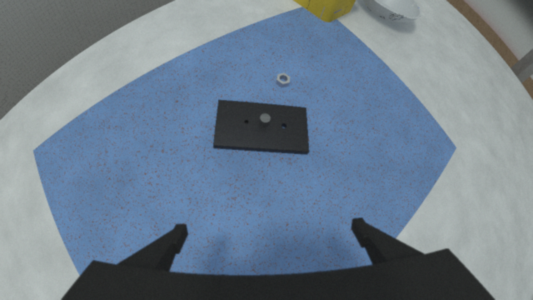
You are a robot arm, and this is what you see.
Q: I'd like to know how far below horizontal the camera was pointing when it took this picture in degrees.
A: roughly 66 degrees
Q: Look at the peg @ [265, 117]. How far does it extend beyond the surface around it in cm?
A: roughly 1.2 cm
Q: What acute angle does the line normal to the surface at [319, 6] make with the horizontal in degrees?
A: roughly 0 degrees
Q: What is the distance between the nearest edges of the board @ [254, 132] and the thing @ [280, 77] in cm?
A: roughly 3.1 cm
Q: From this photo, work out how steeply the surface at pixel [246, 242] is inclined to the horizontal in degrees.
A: roughly 0 degrees
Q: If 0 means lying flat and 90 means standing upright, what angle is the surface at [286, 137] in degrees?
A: roughly 0 degrees
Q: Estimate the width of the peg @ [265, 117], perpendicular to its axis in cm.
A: roughly 1.1 cm
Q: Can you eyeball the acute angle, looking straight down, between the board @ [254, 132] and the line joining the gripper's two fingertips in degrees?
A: roughly 2 degrees
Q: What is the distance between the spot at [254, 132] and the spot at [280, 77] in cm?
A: roughly 8.8 cm
